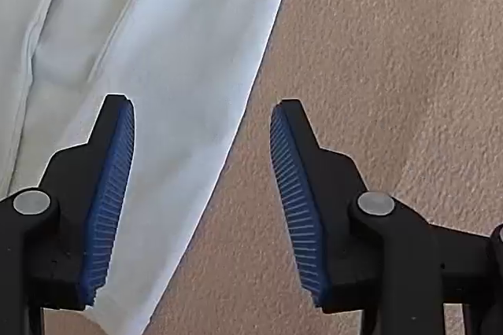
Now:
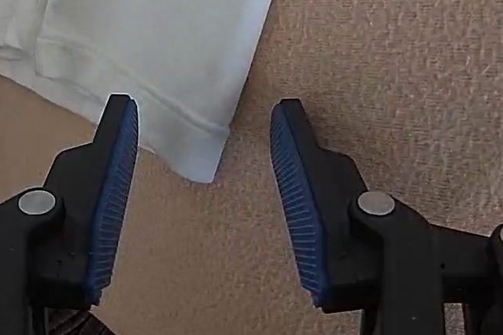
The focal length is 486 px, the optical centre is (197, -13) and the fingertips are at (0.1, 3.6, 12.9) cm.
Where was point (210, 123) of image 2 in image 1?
[140, 305]
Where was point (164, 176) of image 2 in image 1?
out of view
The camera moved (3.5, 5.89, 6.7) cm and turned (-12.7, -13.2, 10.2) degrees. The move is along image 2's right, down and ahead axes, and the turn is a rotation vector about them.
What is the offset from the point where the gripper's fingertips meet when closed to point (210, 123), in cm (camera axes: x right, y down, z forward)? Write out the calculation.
Match in image 1: (140, 305)
Lens distortion: noticeable, but triangulation still works here
Without the rotation = (140, 305) rotated by (12.7, 13.2, -10.2) degrees = (295, 166)
Shift in x = 295 - 210 = 85 px
Pixels from centre = 295 - 197 = 98 px
Depth = (focal length * move right - pixels from centre * move ahead) / shift = (486 * 3.5 - 98 * 6.7) / 85 = (1701 - 656.6) / 85 = 1044.4 / 85 = 12.3 cm
Right of the camera = (x - centre x) * depth / focal length = (210 - 197) * 12.3 / 486 = 0.3 cm
Down from the camera = (y - centre y) * depth / focal length = (123 - (-13)) * 12.3 / 486 = 3.4 cm
From the fingertips = (right, down, depth) - fingertips = (0.3, 3.4, 12.3) - (0.1, 3.6, 12.9) = (0.2, -0.2, -0.6) cm
Would the fingertips close on that exact spot? yes
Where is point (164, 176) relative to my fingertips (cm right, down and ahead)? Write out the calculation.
Match in image 1: out of view, so can't triangulate
Estimated depth ≈ 14.1 cm
Right of the camera ≈ -1.0 cm
Down from the camera ≈ 5.8 cm
From the fingertips = (right, down, depth) - fingertips = (-1.0, 5.8, 14.1) - (0.1, 3.6, 12.9) = (-1.1, 2.2, 1.2) cm
Would the fingertips close on that exact spot? no
